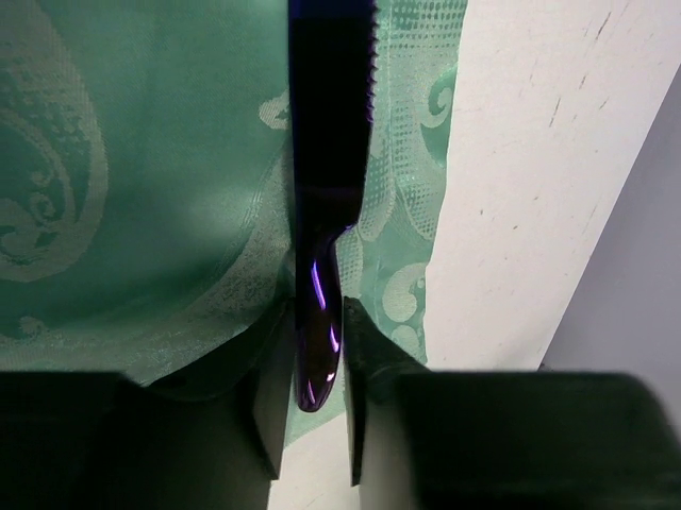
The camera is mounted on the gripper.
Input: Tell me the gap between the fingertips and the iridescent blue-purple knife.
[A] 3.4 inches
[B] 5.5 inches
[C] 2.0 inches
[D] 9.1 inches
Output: A
